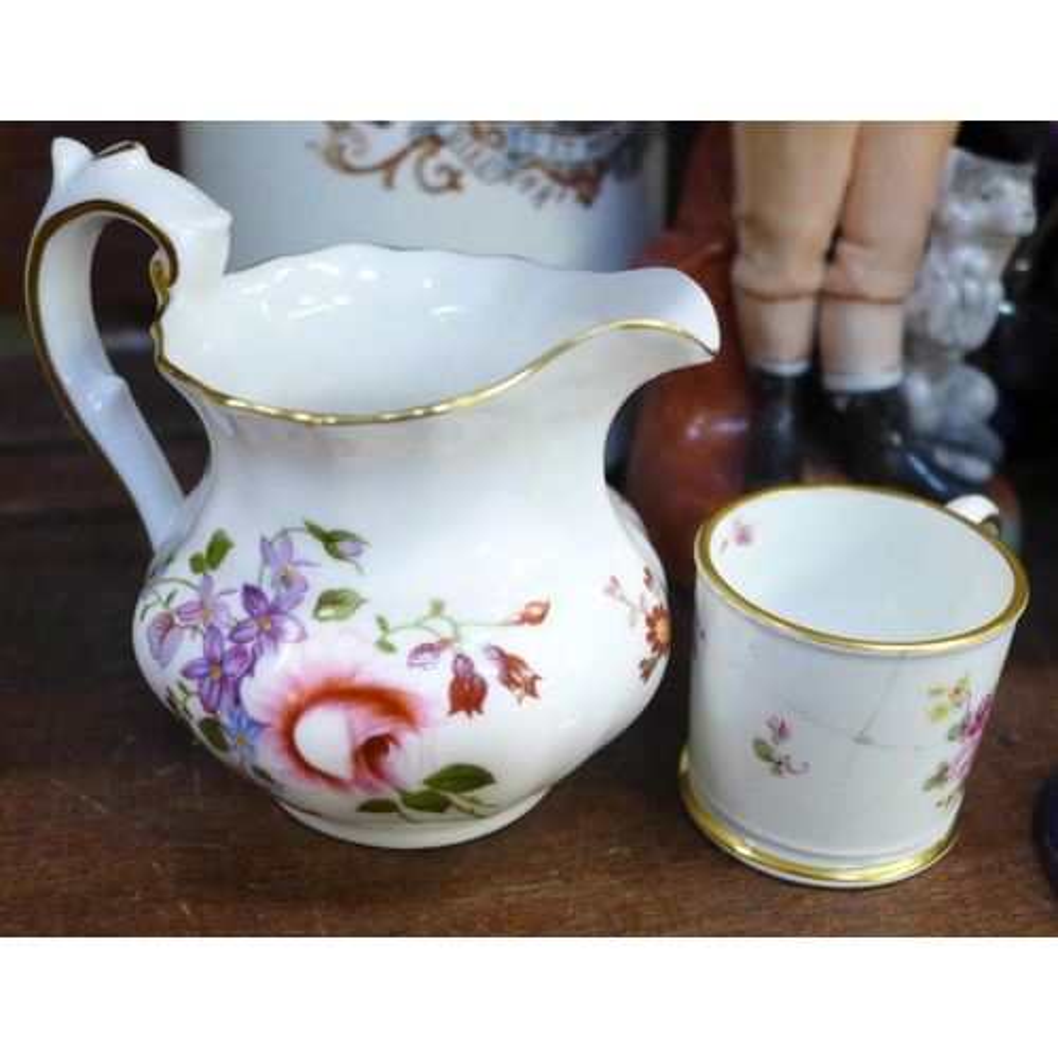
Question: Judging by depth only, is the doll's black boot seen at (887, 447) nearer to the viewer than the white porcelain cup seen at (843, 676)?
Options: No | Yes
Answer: No

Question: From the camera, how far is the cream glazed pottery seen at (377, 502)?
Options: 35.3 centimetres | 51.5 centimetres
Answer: 35.3 centimetres

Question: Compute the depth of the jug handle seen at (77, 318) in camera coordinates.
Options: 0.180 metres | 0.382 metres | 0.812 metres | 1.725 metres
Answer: 0.382 metres

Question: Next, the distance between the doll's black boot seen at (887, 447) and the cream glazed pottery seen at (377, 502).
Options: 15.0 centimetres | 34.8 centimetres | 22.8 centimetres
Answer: 15.0 centimetres

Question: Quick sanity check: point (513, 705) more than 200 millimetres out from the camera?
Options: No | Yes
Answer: Yes

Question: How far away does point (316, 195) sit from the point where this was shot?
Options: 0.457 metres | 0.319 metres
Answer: 0.457 metres

